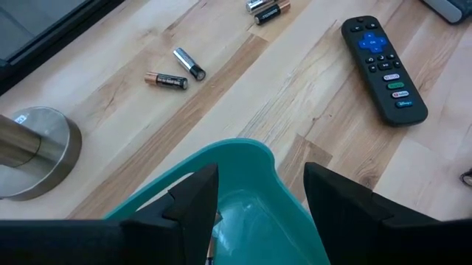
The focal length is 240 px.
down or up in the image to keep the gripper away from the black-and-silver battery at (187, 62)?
down
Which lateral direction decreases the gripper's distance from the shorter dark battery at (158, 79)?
left
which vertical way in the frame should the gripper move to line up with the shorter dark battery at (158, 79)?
up
